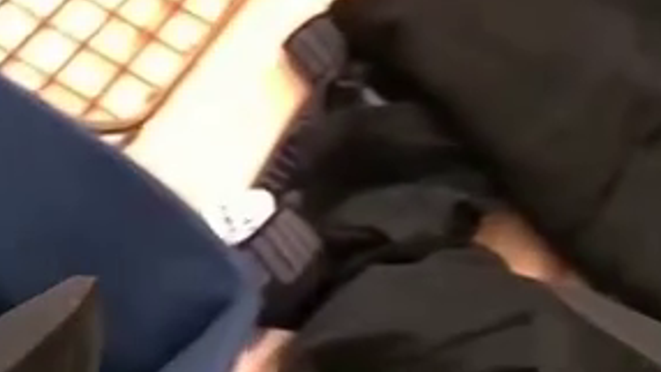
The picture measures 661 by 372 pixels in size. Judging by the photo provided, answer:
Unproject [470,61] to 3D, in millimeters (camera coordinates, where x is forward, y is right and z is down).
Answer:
(406, 73, -66)

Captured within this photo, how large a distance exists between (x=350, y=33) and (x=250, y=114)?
7.0 cm

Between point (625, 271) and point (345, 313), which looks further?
point (625, 271)

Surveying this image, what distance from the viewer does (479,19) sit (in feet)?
1.385

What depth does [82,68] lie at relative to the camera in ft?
1.288

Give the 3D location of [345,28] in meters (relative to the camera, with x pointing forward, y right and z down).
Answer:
(0.411, 0.007, -0.085)

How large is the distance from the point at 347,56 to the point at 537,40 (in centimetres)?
10.9

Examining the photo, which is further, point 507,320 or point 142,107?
point 142,107

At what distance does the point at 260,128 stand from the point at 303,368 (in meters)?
0.170

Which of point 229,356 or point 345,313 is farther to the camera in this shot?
point 345,313

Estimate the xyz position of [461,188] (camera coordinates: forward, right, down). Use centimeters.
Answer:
(40.1, 6.7, 0.1)

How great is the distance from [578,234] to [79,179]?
0.278m

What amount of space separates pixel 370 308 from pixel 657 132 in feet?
0.841

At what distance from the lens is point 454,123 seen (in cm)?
40.1

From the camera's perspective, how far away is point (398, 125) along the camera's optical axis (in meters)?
0.393

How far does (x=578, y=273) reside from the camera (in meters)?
0.438

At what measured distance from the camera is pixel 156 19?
0.424 metres

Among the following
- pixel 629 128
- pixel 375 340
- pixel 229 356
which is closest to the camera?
pixel 229 356

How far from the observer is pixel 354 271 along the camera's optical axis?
1.171 ft

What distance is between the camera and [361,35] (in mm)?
406

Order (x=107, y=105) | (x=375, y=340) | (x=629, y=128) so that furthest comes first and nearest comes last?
(x=629, y=128) → (x=107, y=105) → (x=375, y=340)

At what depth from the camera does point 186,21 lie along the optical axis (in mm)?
430

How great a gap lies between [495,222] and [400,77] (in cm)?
10.3
